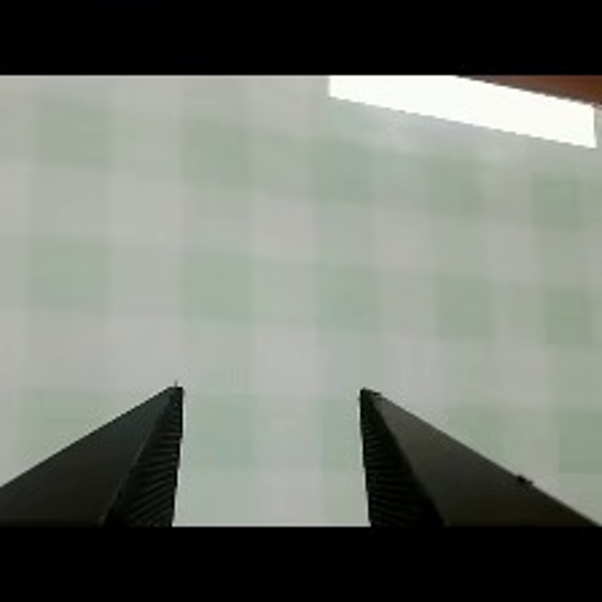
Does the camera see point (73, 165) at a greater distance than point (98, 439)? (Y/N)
Y
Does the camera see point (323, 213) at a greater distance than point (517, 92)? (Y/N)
N
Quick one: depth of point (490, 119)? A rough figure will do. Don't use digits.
forty-three centimetres
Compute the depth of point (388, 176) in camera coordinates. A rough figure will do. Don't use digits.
forty centimetres
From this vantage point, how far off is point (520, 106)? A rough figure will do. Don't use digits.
forty-four centimetres
